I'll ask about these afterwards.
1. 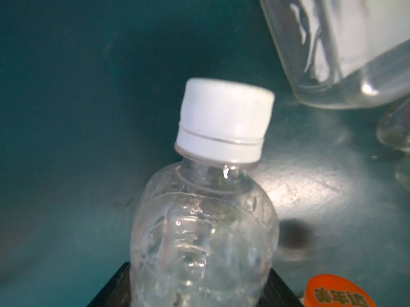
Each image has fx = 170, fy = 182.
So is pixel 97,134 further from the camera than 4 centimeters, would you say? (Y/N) Y.
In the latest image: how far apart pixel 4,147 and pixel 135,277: 11.7 centimeters.
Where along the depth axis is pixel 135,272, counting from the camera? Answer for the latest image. 7.1 centimeters.
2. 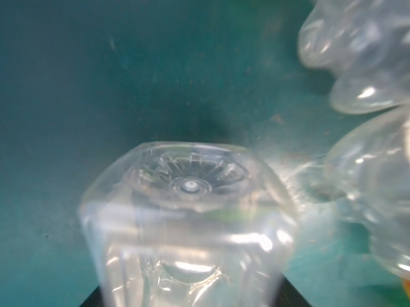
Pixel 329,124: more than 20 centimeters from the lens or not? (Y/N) N.
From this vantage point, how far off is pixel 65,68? 8.3 centimeters.
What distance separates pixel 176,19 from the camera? 8.1 centimeters.
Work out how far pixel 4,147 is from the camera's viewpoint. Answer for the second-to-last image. 10.0 centimeters.
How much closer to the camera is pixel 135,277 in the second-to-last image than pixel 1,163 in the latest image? 2.1 centimeters.
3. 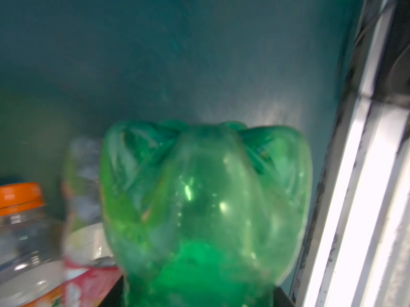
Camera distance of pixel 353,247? 15.6 centimeters.
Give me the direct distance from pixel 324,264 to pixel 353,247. 2.7 centimeters.
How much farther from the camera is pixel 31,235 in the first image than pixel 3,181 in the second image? 2.7 centimeters.
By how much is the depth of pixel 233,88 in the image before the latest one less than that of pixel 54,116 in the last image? 5.6 centimeters.
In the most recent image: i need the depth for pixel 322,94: 15.1 centimeters.
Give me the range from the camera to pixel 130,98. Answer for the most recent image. 14.5 centimeters.
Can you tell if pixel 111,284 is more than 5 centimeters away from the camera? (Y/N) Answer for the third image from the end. Y.
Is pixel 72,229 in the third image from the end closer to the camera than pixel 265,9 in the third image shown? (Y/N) Y.
